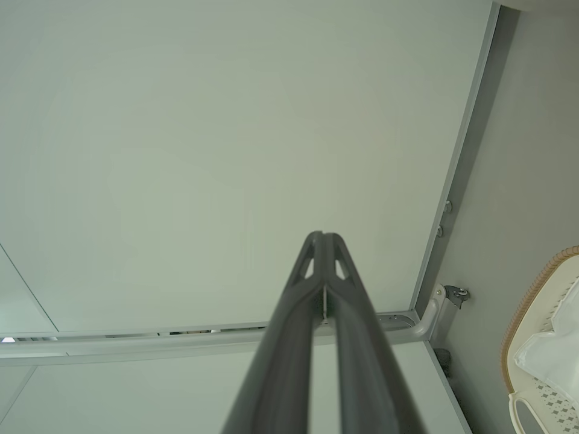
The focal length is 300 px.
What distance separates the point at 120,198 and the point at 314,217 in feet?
1.555

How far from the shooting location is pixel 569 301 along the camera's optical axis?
380mm

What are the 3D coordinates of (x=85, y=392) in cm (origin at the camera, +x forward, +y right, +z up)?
(77.7, -51.9, -44.7)

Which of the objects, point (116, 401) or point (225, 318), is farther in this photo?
point (225, 318)

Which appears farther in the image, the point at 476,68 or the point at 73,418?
the point at 73,418

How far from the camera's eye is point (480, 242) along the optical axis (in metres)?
0.716

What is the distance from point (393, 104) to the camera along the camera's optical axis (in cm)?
64.1

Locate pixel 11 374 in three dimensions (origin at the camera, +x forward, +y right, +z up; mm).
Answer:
(812, -740, -421)

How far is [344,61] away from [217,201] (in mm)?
431

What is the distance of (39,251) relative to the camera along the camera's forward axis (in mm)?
806

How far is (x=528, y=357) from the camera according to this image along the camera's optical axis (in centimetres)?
43.0

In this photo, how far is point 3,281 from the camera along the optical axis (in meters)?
0.824

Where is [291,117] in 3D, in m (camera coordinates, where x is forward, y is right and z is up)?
(0.656, 0.006, 0.219)

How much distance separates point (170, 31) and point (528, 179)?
763 millimetres

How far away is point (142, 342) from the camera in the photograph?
0.881 meters

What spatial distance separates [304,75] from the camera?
0.611 metres

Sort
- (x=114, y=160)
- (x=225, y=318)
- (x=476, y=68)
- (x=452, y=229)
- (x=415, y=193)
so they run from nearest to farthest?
1. (x=476, y=68)
2. (x=114, y=160)
3. (x=415, y=193)
4. (x=452, y=229)
5. (x=225, y=318)

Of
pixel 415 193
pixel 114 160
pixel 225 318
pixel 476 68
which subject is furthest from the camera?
pixel 225 318

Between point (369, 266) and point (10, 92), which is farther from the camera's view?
point (369, 266)

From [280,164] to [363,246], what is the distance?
34.2cm

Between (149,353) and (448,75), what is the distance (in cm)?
104.7

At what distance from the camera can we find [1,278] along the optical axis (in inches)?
32.24

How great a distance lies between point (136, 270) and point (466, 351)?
0.953m
